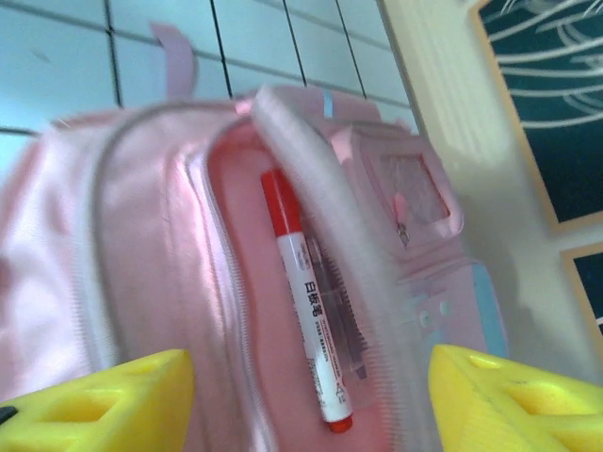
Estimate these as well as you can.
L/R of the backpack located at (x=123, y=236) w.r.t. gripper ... left
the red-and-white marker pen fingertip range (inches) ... 4
